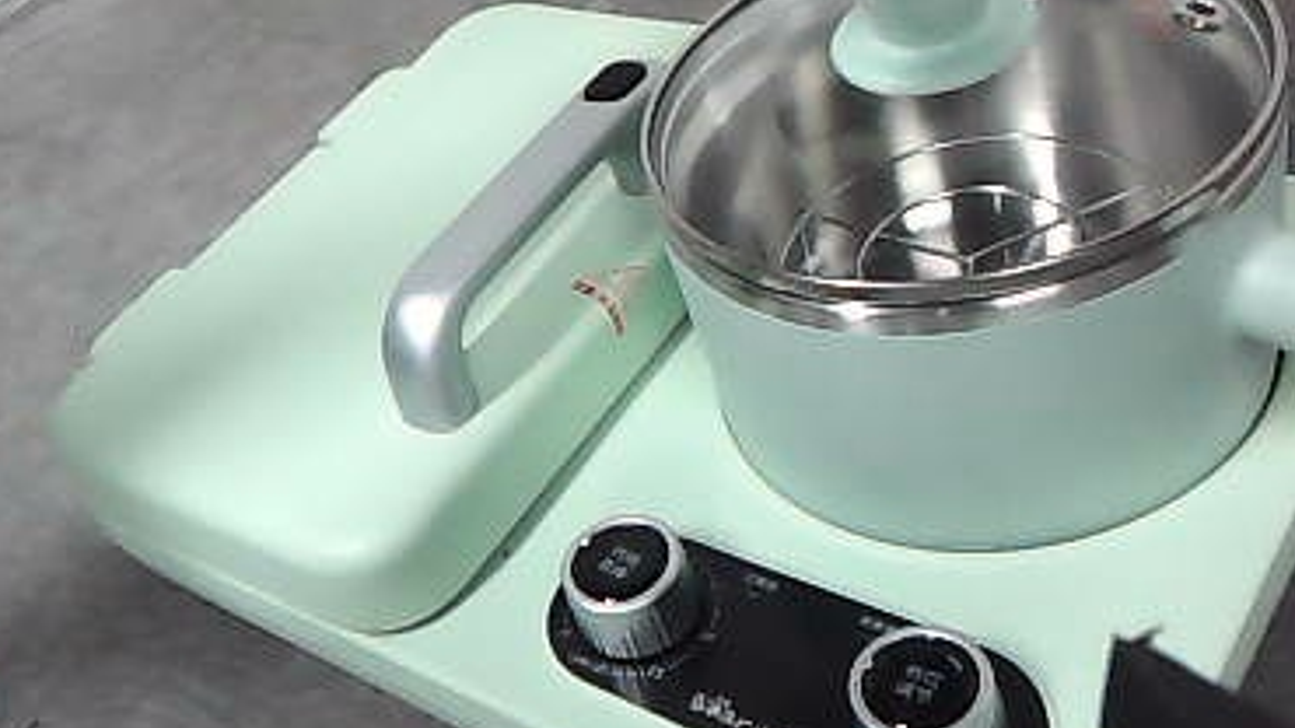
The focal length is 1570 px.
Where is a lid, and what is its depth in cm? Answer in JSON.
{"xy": [946, 117], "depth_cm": 39.4}
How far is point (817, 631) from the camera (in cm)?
40.0
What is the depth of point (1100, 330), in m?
0.356
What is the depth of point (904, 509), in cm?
40.5
